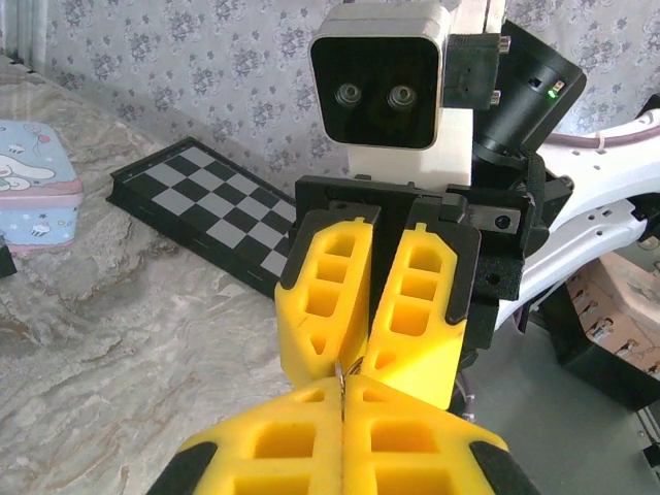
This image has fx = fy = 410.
> Gripper needs to go left or right to reach the pale blue tin at x=36, y=180?
left
> Gripper needs to go left or right to reach the padlock at x=7, y=262?
left
> Estimate how much forward motion is left before the fingertips draw level with the padlock at x=7, y=262. Give it in centimetres. Digits only.
26.6
> How deep is the pale blue tin at x=36, y=180 relative to the fingertips, in the gripper's pointing direction? Give it in centimetres. Digits only.
31.2
